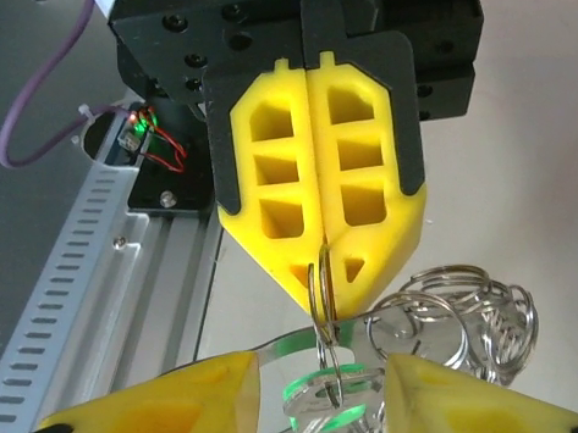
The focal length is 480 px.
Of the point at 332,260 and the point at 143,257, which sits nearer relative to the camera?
the point at 332,260

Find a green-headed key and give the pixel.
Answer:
(329, 393)

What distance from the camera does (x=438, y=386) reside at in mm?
76

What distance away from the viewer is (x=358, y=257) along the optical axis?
11.3 centimetres

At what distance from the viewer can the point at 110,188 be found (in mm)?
421

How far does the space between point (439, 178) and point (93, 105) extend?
34.4cm

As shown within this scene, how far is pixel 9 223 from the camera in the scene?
404 millimetres

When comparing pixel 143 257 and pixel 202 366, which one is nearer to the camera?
pixel 202 366

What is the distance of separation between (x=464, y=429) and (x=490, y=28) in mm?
567

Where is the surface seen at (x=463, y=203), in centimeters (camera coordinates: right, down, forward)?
(14.4, -1.1, 38.6)

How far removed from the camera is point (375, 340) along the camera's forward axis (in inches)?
4.74

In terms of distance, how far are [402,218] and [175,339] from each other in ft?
0.85

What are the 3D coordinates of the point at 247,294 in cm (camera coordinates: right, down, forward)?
(-2.9, 5.6, 35.0)

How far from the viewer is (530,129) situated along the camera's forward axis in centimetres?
43.2

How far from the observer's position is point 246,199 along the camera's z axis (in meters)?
0.12

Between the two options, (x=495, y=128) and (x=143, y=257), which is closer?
(x=143, y=257)

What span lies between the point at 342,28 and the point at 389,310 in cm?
7.0

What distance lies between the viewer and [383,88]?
0.368ft
